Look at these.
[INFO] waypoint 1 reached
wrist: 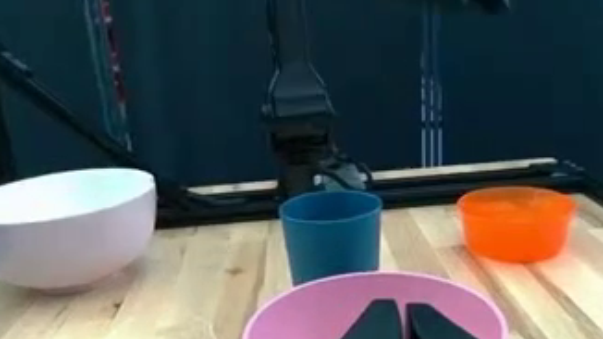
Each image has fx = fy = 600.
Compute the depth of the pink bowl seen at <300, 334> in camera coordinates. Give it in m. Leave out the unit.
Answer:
0.36
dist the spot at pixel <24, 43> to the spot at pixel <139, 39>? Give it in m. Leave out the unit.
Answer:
0.31
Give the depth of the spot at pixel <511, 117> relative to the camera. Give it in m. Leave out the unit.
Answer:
1.63
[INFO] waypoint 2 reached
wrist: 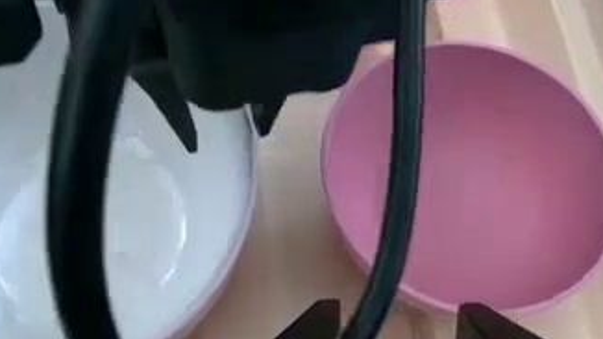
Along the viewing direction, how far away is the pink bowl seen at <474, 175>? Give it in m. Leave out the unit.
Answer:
0.36
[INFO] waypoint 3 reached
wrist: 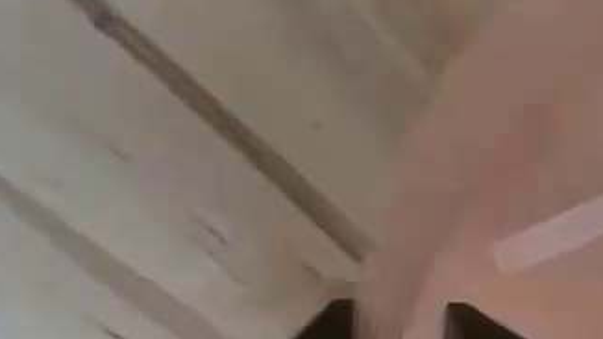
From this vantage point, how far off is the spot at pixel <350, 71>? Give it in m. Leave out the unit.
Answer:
0.13
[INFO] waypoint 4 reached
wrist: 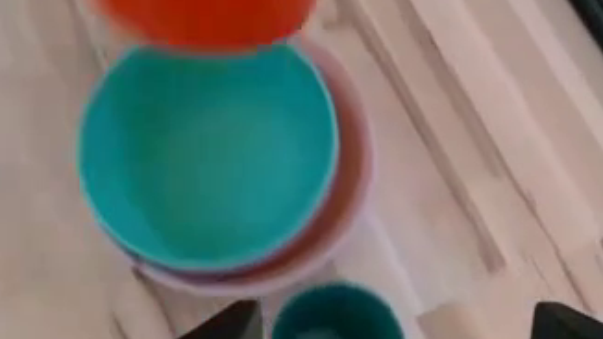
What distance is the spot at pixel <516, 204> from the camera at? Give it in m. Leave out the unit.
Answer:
0.48
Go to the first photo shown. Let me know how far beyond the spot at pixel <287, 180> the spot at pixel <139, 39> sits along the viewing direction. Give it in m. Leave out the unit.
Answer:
0.89
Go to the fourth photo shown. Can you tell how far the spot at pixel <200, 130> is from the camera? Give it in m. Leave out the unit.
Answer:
0.41
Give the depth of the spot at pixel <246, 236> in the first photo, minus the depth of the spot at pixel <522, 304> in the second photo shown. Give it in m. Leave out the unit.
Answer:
0.45
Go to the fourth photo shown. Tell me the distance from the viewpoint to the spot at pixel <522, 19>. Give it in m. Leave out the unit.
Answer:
0.55
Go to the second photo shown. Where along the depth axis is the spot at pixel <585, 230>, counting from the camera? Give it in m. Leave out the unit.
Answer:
0.29
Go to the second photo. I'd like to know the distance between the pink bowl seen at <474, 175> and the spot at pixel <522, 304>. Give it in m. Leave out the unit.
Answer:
0.11
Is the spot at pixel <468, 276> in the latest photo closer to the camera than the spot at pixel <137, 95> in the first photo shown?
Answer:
Yep
